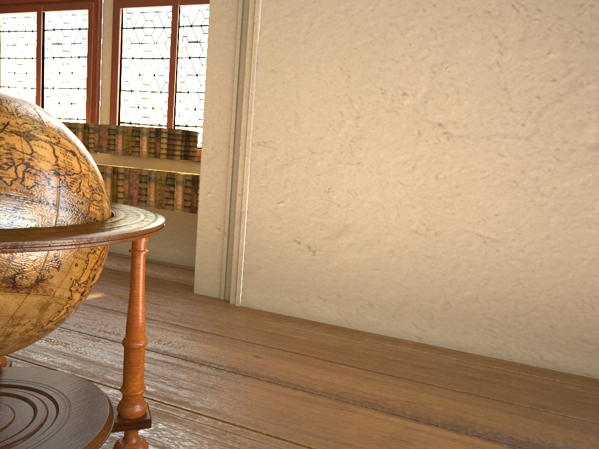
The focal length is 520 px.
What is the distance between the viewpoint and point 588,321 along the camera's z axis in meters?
3.33

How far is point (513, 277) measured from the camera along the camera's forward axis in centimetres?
348

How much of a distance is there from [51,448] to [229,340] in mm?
1840

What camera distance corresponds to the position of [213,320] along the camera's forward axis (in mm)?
3893

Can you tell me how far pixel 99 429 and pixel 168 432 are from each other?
525 millimetres

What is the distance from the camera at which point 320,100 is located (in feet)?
12.8

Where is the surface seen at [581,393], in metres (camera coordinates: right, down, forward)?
(1.68, 0.95, 3.08)

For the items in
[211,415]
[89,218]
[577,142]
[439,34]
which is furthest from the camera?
[439,34]

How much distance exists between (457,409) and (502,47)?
90.1 inches

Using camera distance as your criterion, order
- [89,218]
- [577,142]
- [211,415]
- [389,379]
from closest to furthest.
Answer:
[89,218]
[211,415]
[389,379]
[577,142]

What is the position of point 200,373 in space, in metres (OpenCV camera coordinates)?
(-0.55, 0.78, 2.92)

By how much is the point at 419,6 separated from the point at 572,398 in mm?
2680

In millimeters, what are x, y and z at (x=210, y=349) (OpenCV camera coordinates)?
(-568, 729, 3301)

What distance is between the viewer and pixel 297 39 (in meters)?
3.92

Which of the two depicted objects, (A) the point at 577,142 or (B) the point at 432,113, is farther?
(B) the point at 432,113

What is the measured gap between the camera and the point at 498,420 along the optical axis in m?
2.66

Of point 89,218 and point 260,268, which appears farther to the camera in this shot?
point 260,268

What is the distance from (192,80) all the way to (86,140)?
1243 millimetres

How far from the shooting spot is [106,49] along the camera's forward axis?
5850mm

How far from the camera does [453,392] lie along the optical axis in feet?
9.68

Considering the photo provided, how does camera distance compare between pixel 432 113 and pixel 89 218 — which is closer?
pixel 89 218

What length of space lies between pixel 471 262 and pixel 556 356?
81 centimetres

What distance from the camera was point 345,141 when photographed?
384 cm
